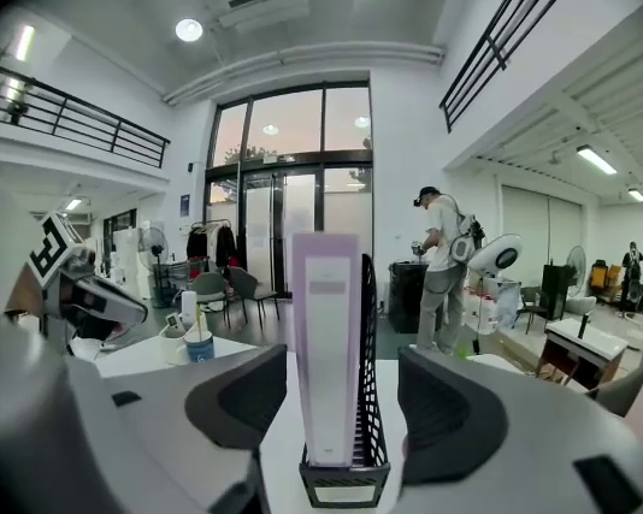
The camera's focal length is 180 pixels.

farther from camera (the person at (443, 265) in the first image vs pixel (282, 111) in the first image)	Pixel (282, 111) in the first image.
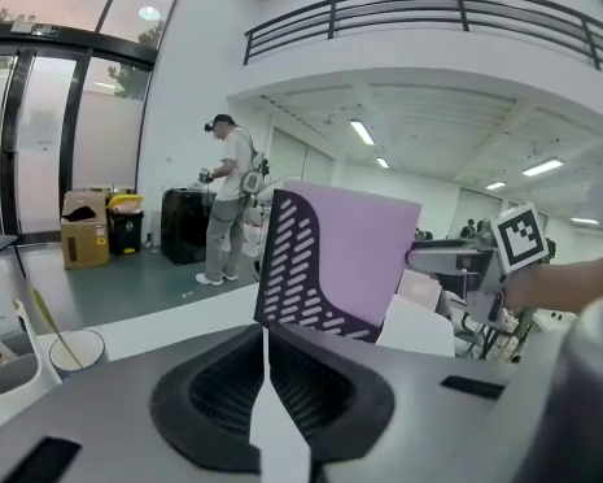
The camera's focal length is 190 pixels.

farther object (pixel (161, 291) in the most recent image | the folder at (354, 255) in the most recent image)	Pixel (161, 291) in the most recent image.
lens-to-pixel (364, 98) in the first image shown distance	9.8 ft.
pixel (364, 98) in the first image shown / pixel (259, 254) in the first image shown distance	12.8 ft.
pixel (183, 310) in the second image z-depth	1.3 ft.
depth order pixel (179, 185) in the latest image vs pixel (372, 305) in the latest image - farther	Pixel (179, 185) in the latest image.
